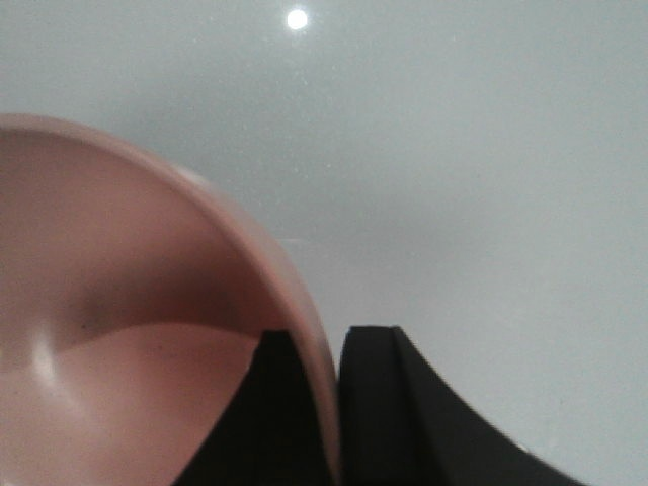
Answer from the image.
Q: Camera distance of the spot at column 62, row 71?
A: 27.9 centimetres
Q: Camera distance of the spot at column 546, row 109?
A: 24.4 centimetres
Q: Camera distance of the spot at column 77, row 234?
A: 13.1 centimetres
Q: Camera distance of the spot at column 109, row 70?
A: 27.6 centimetres
